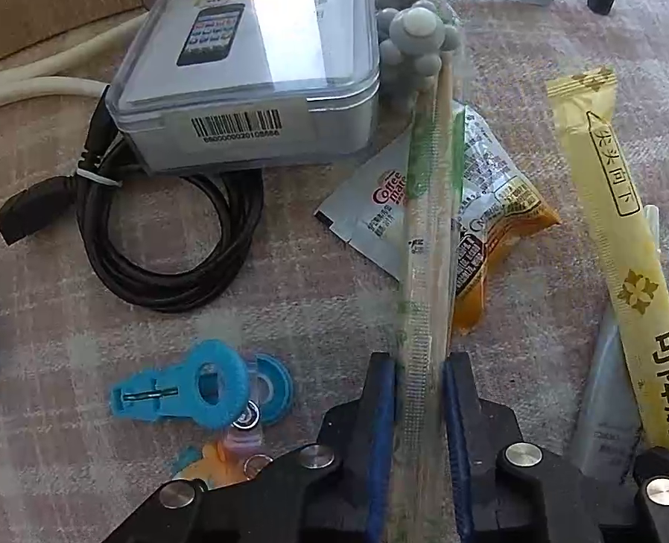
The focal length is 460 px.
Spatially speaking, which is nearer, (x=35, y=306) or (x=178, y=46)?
(x=178, y=46)

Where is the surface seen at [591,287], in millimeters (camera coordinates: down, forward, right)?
(6, 136, 85)

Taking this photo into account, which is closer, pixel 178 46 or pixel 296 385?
pixel 178 46

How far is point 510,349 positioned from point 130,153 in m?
0.13

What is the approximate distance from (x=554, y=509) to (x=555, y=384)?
0.08m

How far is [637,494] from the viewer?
0.06 m

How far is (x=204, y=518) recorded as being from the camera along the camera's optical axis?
7.2 cm

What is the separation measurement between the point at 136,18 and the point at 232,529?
0.515 ft

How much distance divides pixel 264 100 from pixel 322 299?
61 millimetres

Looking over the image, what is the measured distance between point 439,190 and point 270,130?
0.163 feet

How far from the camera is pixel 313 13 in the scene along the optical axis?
0.11m

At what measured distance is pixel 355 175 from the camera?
141 mm

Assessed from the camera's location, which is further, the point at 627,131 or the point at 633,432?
the point at 627,131

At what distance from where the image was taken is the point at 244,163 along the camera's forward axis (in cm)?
11.6

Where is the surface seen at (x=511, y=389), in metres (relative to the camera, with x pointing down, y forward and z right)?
(0.037, 0.130, 0.053)

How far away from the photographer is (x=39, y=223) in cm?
12.7

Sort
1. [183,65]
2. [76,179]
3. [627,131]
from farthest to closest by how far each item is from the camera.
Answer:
[627,131]
[76,179]
[183,65]

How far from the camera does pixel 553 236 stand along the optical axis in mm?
138

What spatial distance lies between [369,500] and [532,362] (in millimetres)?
80

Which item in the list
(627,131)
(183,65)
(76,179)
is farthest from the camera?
(627,131)

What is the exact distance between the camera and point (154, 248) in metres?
0.14

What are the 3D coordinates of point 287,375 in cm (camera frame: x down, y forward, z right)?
(2.9, 12.7, -1.4)

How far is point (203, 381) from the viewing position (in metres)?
0.11
